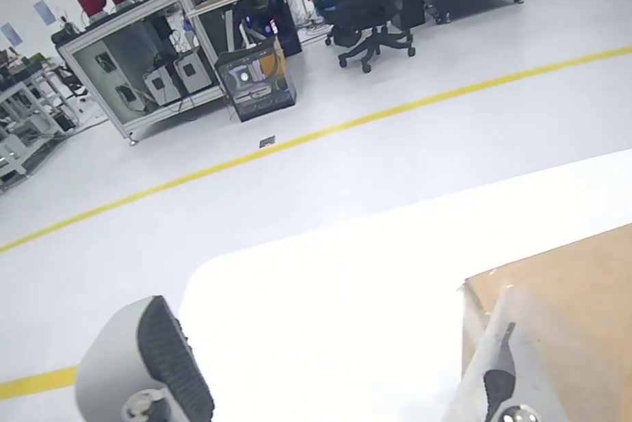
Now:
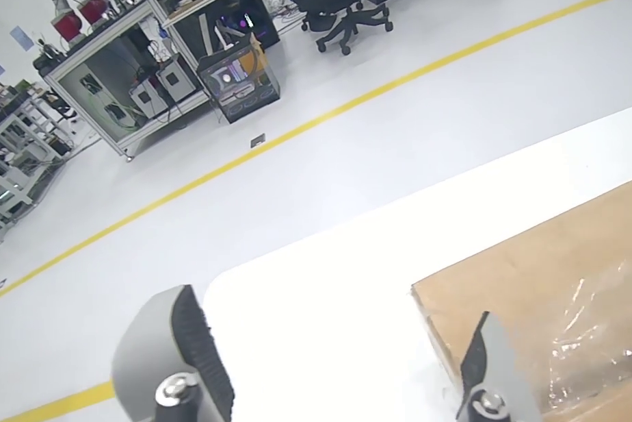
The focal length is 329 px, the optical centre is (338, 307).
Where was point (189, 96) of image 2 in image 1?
[204, 90]
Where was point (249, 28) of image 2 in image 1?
[273, 34]
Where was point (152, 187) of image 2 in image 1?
[152, 173]
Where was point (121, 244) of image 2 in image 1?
[110, 226]
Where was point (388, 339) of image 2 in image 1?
[399, 350]
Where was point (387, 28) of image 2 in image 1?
[409, 53]
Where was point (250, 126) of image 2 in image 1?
[261, 127]
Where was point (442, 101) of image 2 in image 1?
[457, 127]
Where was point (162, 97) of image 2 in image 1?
[176, 86]
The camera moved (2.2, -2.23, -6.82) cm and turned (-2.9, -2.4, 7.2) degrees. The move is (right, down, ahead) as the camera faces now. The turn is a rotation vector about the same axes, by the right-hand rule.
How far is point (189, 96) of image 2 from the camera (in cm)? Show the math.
In image 1: (204, 90)
Lens distortion: too large to triangulate
Depth by eye ~ 268.5 cm
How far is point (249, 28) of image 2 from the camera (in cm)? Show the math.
In image 1: (273, 34)
Lens distortion: too large to triangulate
Depth by eye ~ 308.8 cm
